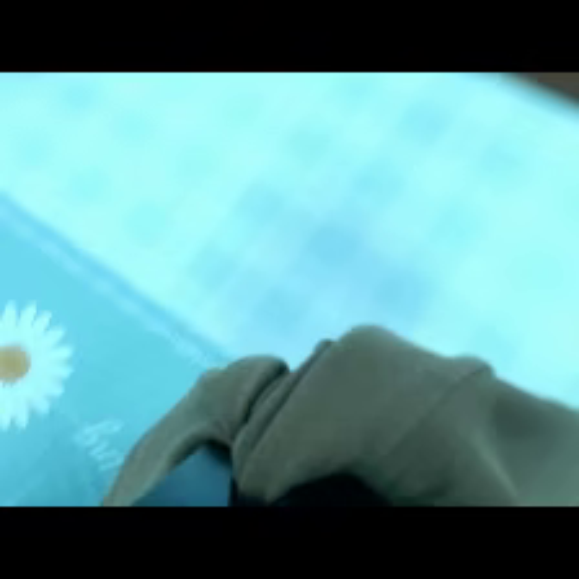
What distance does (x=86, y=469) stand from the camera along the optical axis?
0.509 metres

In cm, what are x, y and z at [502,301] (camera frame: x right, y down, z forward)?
(20.4, -1.7, 48.0)

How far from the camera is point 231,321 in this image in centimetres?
51.2

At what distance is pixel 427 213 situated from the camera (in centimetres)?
51.1

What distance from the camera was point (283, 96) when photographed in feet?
1.828

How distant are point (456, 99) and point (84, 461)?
1.513 ft

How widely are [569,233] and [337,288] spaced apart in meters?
0.195

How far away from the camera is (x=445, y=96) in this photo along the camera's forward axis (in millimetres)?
540

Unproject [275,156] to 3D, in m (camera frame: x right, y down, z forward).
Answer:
(0.022, -0.153, 0.546)

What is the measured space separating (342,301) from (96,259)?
23.1 cm

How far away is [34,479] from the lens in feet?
1.695

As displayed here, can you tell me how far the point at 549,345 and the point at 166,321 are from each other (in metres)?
0.314

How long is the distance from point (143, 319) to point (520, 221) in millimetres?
334

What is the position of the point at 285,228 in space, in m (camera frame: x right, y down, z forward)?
(0.030, -0.083, 0.526)

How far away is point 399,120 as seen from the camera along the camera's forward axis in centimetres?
54.0

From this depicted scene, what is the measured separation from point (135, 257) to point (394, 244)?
232 mm

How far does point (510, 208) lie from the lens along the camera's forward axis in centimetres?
50.1

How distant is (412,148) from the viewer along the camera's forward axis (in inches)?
20.88
